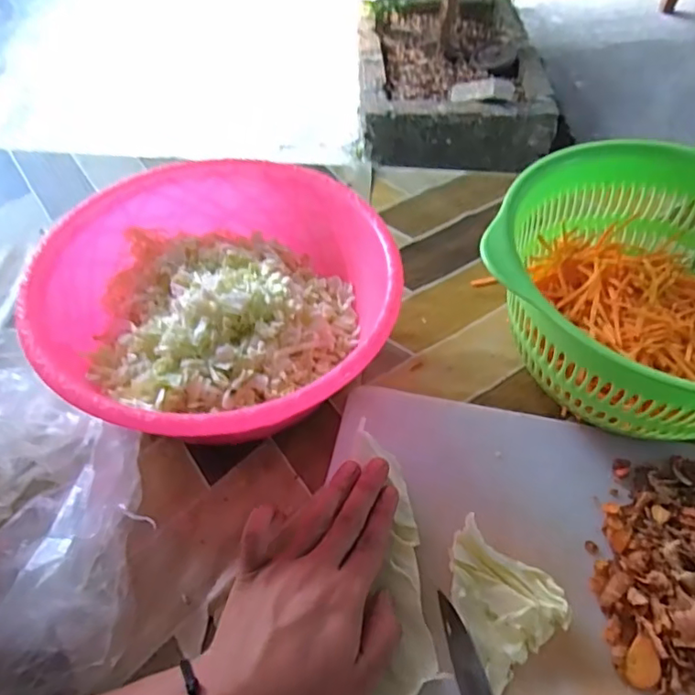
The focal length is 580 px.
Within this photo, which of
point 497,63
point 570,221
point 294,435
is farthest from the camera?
point 497,63

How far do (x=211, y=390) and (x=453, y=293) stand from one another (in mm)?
228

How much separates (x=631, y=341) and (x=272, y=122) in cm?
210.2

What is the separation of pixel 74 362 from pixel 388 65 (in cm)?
214.1

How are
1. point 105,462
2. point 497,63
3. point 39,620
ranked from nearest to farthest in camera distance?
point 39,620 < point 105,462 < point 497,63

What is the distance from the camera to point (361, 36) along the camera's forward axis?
2.211 m

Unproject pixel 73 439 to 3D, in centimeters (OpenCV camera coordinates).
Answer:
(-17.5, 5.9, 36.8)

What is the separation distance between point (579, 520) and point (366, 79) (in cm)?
197.9

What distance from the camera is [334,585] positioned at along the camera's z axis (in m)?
0.300

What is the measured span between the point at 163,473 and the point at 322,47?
2.145 metres

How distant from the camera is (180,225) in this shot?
1.546 feet

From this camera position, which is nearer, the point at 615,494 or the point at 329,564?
the point at 329,564

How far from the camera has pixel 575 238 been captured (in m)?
0.462

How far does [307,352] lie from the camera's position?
0.391 m

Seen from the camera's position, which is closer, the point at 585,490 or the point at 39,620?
the point at 39,620

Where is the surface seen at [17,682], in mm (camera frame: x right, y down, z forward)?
(-169, 172, 295)

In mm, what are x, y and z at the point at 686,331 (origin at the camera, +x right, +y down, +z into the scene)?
(235, -11, 402)

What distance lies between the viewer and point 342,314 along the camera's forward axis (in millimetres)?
440

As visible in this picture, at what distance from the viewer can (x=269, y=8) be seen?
209.2cm

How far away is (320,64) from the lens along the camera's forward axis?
2181mm

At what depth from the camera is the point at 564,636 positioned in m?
0.322

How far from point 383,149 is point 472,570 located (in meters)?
1.877
